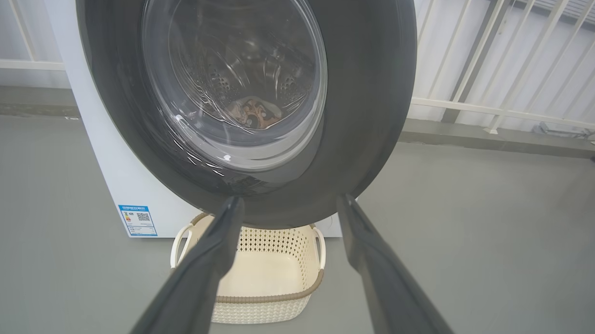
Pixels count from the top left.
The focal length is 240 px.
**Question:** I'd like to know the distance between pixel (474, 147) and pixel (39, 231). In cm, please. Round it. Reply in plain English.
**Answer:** Estimated: 193 cm.

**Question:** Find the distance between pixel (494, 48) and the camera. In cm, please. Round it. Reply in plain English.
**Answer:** Maybe 124 cm.

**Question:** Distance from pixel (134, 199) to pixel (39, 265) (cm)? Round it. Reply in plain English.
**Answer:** My estimate is 27 cm.

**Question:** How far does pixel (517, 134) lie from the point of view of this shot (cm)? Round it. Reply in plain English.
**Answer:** The depth is 149 cm.

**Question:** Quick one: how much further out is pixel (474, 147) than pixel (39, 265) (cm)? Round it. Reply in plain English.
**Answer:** Just about 90 cm.

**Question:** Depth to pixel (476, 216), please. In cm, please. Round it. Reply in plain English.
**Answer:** About 84 cm from the camera.

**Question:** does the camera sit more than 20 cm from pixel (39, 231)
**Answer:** yes

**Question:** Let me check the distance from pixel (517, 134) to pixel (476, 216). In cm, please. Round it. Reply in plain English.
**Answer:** It's about 110 cm.

